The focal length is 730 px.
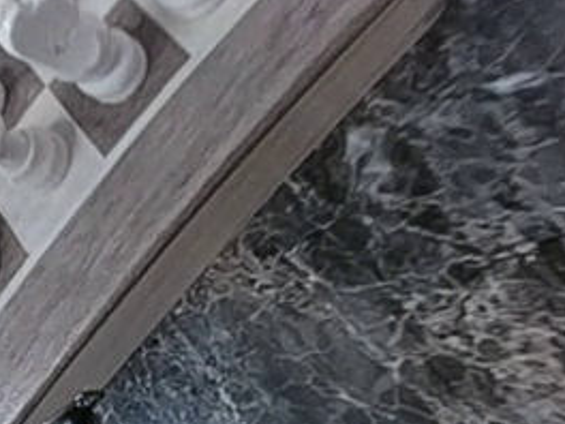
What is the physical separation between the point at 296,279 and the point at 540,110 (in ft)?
0.22

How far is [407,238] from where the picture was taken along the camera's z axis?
16.1 centimetres

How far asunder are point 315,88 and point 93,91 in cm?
5.1

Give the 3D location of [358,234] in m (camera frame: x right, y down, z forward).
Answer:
(0.017, 0.005, 0.166)

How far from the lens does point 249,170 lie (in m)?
0.16

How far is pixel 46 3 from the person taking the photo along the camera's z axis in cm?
13.8

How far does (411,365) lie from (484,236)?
0.03 metres

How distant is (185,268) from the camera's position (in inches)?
6.78

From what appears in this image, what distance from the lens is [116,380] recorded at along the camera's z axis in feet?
0.61

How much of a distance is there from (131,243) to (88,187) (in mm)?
19

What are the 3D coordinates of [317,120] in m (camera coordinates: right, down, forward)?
(0.008, -0.020, 0.165)

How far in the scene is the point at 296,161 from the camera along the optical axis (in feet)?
0.56

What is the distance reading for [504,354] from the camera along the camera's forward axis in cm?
14.7

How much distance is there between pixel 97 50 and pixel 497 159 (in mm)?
90

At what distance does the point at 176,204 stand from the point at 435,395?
6.9 centimetres

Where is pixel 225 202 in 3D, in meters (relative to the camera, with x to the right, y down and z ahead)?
(-0.013, -0.002, 0.164)

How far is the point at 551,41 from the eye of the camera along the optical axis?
0.512 ft

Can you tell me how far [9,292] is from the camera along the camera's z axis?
0.17 metres
